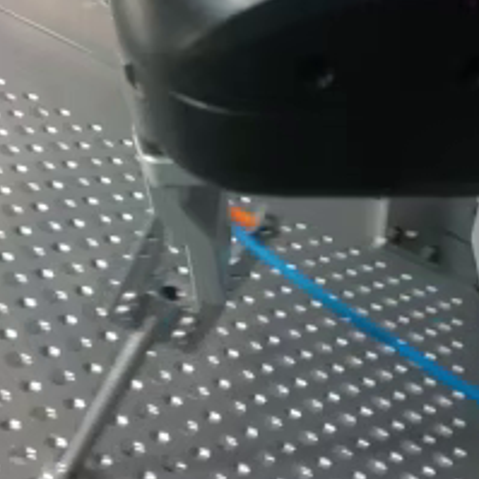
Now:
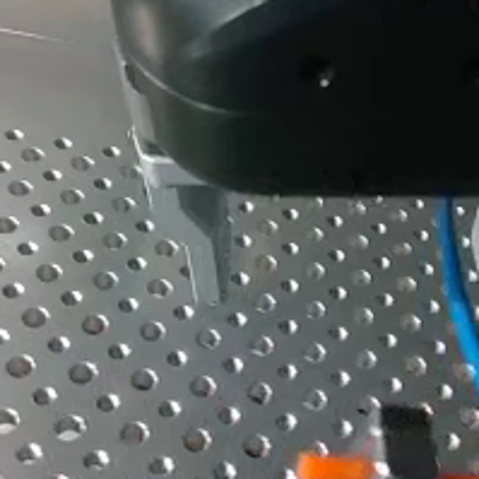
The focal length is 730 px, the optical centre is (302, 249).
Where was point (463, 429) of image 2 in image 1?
[275, 364]
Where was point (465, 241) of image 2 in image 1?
[321, 258]
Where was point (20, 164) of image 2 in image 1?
[24, 115]
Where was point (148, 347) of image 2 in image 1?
[78, 251]
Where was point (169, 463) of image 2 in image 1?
[71, 320]
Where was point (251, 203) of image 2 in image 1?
hidden
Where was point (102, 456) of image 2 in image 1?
[28, 302]
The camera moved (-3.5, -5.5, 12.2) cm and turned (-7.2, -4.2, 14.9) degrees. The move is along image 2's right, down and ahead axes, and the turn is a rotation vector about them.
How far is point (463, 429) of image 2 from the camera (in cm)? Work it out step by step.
Same point in image 1: (275, 364)
Lens distortion: small
With the camera's turn undone = (275, 364) rotated by (7.2, 4.2, -14.9) degrees = (346, 269)
Disparity in y = 269 - 429 = -160 px
Pixels from centre = 269 - 249 = 20 px
Depth = (focal length * move down - pixels from centre * move ahead) / disparity = (730 * (-5.5) - 20 * 12.2) / (-160) = (-4015 - 244) / (-160) = -4259 / (-160) = 26.6 cm
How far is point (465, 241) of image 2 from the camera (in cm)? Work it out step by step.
Same point in image 1: (321, 258)
Lens distortion: small
With the camera's turn undone = (321, 258) rotated by (7.2, 4.2, -14.9) degrees = (364, 154)
Disparity in x = 364 - 465 = -101 px
Pixels from centre = 364 - 302 = 62 px
Depth = (focal length * move right - pixels from centre * move ahead) / disparity = (730 * (-3.5) - 62 * 12.2) / (-101) = (-2555 - 756.4) / (-101) = -3311.4 / (-101) = 32.8 cm
